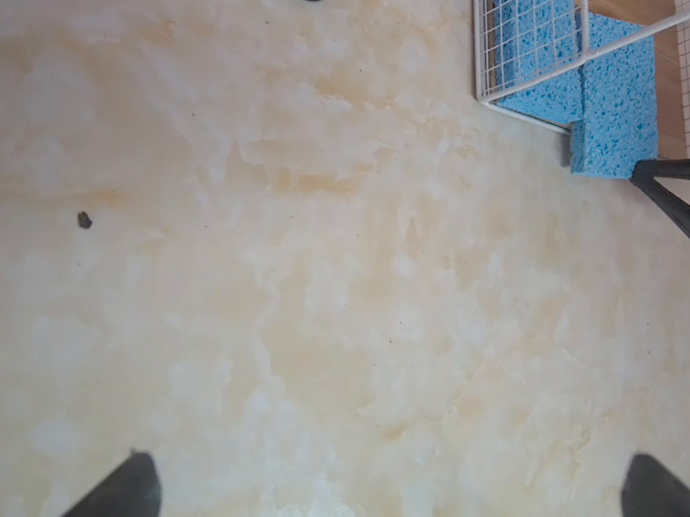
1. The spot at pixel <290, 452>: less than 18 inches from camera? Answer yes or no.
yes
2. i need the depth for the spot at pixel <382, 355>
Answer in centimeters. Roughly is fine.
27 centimeters
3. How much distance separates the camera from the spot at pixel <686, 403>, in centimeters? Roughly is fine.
45 centimeters
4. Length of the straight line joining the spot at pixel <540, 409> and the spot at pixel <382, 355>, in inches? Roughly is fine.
6 inches
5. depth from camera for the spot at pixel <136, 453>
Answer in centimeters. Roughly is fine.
21 centimeters
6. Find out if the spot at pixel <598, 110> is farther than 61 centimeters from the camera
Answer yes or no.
no
